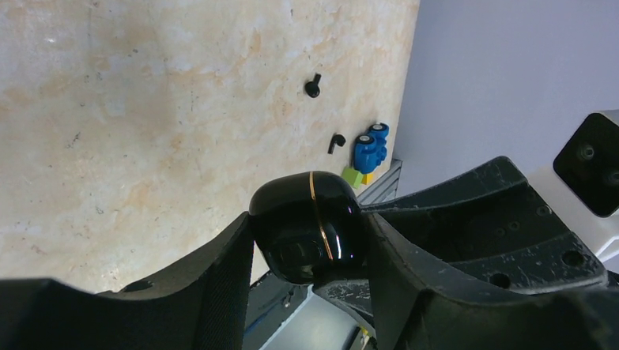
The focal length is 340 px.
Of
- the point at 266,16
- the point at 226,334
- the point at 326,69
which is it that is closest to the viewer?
the point at 226,334

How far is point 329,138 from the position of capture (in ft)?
1.553

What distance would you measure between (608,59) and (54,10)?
70.1cm

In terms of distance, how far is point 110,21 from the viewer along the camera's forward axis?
0.200 meters

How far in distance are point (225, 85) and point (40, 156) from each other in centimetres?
14.2

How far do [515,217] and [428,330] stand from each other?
141 mm

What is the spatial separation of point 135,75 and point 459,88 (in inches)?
23.97

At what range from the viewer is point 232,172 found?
0.328 metres

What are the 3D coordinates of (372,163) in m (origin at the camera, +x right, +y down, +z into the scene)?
(0.101, -0.018, 0.547)

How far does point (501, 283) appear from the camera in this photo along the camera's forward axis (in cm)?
15.0

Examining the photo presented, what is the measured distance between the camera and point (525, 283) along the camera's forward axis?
14.6cm

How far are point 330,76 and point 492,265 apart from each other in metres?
0.324

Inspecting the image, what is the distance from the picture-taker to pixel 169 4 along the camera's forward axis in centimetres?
22.7

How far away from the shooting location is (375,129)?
57.1 centimetres

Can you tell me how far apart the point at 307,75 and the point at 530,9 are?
0.436 meters

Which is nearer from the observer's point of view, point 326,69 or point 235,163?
point 235,163

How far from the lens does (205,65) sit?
265 millimetres

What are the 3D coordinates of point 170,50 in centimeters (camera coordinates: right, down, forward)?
(-9.7, -8.7, 23.7)

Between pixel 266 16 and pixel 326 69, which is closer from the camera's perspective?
pixel 266 16

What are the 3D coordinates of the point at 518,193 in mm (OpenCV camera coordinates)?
(113, 10, 183)

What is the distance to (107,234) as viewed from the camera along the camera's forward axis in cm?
23.8

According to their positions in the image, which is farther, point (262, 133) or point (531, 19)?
point (531, 19)

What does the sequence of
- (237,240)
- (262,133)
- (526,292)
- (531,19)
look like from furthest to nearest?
(531,19), (262,133), (526,292), (237,240)
